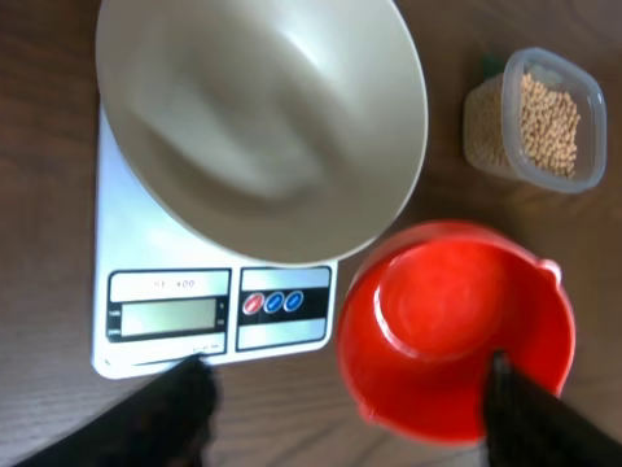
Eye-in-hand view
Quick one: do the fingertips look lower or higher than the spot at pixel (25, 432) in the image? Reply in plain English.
In the image, the fingertips appear higher than the spot at pixel (25, 432).

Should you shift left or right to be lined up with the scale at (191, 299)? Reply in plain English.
To center on the scale at (191, 299), the arm must translate left.

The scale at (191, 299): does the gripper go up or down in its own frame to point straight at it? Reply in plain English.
In gripper coordinates, pointing straight at the scale at (191, 299) requires the gripper to move down.

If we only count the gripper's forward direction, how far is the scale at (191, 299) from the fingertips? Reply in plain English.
Counting only the direction the gripper points, the scale at (191, 299) is ahead of the jaw tips by 13.6 centimeters.

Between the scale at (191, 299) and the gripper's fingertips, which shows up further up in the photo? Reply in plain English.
In the photo, the scale at (191, 299) appears further up.

